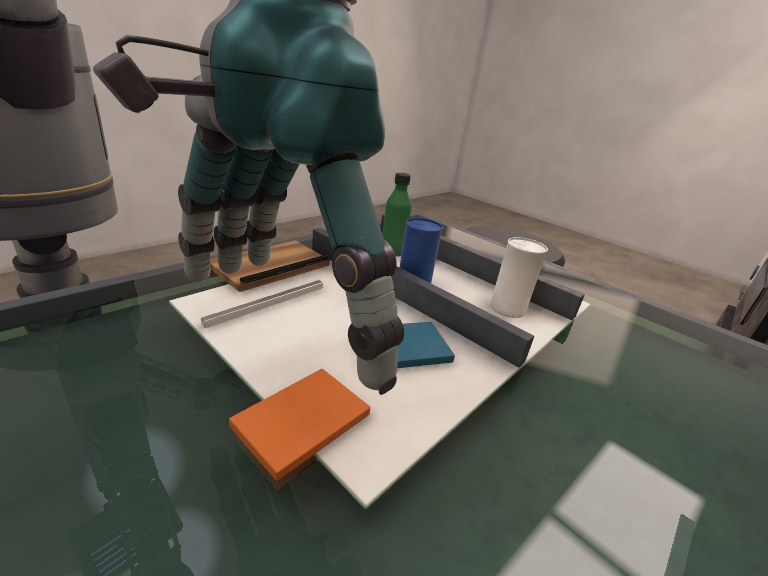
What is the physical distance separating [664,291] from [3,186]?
3.641m

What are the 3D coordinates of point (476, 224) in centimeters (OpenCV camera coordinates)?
(92.1, -63.2, 389.9)

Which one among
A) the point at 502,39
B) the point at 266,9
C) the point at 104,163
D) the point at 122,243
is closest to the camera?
the point at 266,9

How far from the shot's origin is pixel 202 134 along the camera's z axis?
0.298 meters

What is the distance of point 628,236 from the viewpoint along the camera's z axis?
148.66 inches

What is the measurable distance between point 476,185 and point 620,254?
1.805 m

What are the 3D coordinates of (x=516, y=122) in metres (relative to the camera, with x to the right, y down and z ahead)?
(1.425, -1.780, 4.211)

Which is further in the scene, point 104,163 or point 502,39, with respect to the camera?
point 502,39

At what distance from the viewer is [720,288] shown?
10.408 feet

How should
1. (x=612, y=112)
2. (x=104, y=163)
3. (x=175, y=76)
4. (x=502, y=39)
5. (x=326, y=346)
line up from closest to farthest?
(x=326, y=346)
(x=104, y=163)
(x=175, y=76)
(x=612, y=112)
(x=502, y=39)

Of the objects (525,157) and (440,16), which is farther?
(525,157)

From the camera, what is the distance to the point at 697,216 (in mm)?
3376

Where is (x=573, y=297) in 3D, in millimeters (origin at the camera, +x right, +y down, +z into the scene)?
(343, 17, 710)

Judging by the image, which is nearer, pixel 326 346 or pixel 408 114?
pixel 326 346

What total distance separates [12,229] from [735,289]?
4.345 metres

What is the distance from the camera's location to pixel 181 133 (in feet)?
8.119

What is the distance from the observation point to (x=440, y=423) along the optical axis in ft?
1.539

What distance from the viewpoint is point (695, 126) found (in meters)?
3.228

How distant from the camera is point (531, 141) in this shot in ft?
13.640

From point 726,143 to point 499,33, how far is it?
2348mm

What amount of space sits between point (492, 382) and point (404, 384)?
0.127m

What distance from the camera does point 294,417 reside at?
1.421 ft

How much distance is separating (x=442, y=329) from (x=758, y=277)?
2.112 metres
